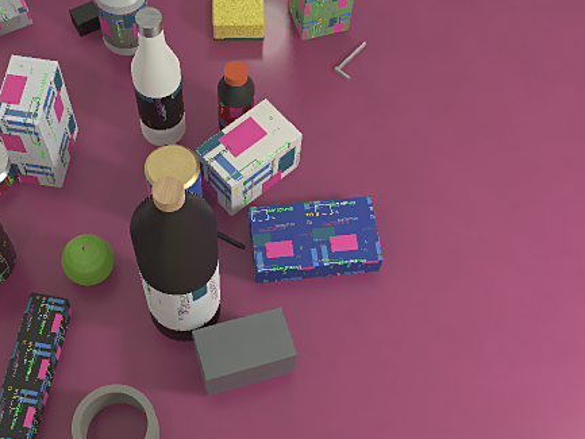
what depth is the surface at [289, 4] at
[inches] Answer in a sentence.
The surface at [289, 4] has a depth from the camera of 51.9 inches.
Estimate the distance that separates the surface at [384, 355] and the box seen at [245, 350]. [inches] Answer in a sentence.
The box seen at [245, 350] lies at a distance from the surface at [384, 355] of about 7.3 inches.
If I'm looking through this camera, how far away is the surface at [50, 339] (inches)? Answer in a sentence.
Looking through the camera, the surface at [50, 339] is about 41.1 inches away.
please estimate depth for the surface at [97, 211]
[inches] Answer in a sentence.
Looking through the camera, the surface at [97, 211] is about 45.8 inches away.
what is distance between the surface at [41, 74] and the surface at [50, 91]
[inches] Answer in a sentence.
The direct distance between the surface at [41, 74] and the surface at [50, 91] works out to 0.9 inches.
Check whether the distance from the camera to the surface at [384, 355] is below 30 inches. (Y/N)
N.
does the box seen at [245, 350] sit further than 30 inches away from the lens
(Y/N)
Y.
